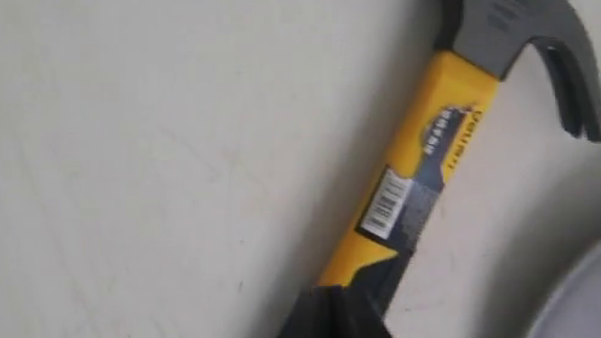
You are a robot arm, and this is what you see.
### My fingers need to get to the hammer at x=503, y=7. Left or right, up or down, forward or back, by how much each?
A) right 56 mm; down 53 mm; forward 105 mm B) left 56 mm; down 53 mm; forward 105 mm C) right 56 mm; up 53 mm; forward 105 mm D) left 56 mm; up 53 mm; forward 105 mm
C)

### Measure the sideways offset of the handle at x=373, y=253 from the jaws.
Right 14 mm.

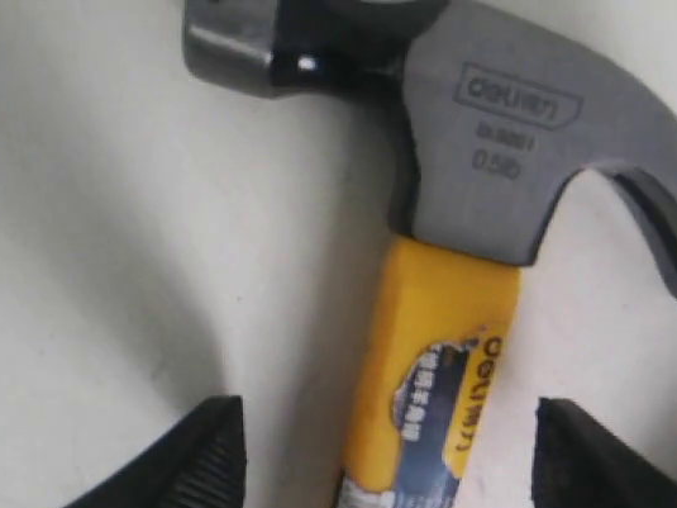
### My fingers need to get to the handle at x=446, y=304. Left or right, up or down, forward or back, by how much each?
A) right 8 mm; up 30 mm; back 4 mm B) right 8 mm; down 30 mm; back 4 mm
A)

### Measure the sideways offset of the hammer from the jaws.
Right 16 mm.

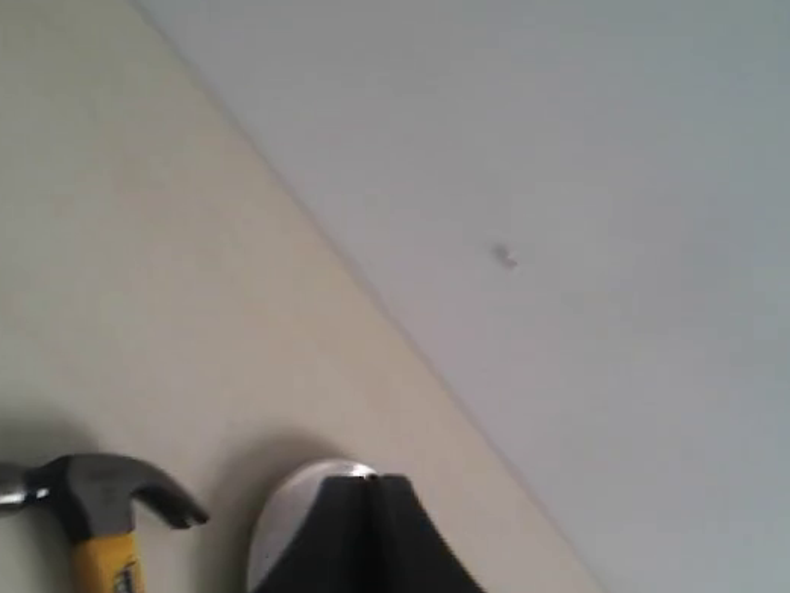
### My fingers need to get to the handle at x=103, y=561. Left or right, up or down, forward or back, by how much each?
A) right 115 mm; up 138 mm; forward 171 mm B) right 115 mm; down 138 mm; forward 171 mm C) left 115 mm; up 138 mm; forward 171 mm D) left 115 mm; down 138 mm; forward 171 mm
D)

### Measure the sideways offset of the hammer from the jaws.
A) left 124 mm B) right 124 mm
A)

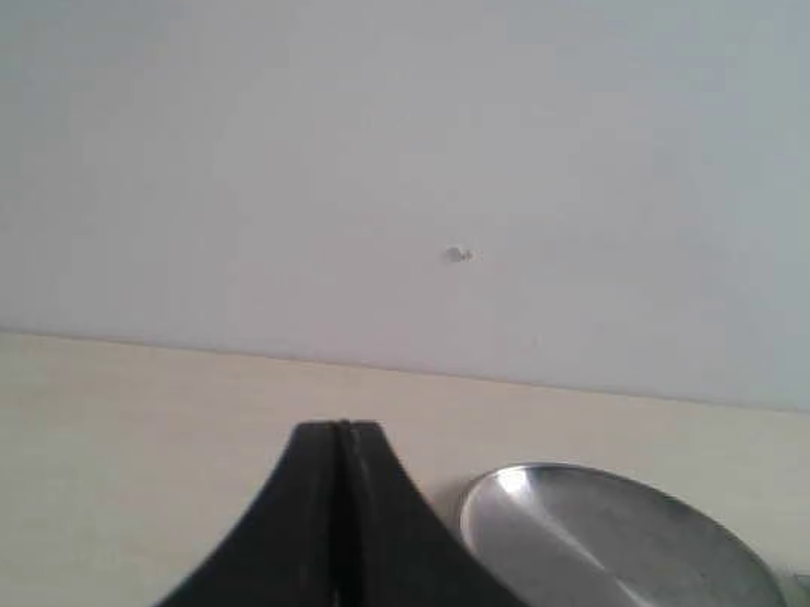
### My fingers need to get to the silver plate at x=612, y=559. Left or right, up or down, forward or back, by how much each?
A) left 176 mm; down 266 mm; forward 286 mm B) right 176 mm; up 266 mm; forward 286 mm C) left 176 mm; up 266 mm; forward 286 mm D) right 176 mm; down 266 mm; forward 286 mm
D)

